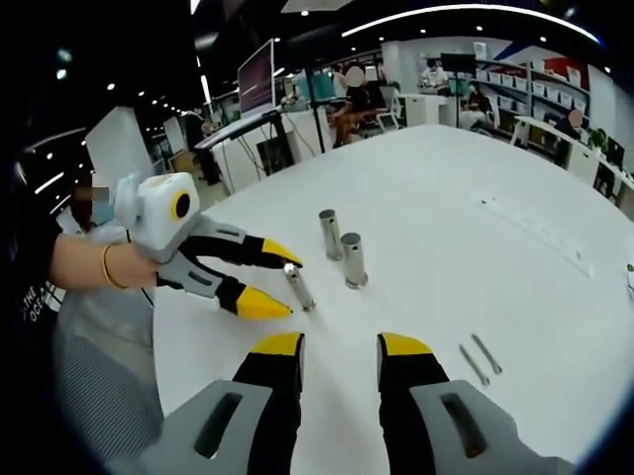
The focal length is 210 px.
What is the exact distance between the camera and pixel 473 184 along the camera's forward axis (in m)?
0.355

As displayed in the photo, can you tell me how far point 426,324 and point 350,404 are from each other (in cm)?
10.5

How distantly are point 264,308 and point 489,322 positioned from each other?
222 millimetres

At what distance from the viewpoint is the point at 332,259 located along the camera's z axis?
0.891 feet

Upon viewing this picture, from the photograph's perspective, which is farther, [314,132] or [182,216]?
[314,132]

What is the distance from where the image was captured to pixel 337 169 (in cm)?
49.9

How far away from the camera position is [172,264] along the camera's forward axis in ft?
0.497

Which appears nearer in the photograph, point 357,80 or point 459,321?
point 459,321

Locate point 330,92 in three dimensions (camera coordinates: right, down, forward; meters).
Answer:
(0.000, -1.260, 1.451)

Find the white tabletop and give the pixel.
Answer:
(515, 277)

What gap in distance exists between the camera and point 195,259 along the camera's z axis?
0.174 m

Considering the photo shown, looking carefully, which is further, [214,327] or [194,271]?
[214,327]

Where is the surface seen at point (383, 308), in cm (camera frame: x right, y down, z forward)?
(5.5, 6.9, 20.6)

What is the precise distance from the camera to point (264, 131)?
5.639 ft

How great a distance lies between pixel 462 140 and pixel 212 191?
125.84 inches

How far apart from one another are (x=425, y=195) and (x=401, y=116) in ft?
11.508

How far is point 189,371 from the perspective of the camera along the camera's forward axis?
17.1 centimetres

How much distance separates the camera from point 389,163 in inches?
18.96
